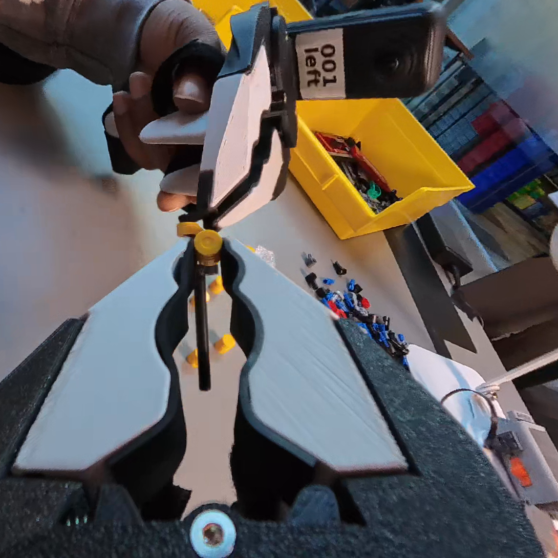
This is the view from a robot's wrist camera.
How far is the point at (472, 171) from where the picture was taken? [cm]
About 518.3 cm.
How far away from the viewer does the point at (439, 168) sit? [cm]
About 66.5 cm.
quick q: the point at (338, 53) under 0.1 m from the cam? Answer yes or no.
No.
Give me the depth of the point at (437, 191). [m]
About 0.481 m.
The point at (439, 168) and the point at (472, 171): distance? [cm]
About 504.7 cm.
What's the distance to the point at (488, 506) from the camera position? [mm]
About 65 mm.
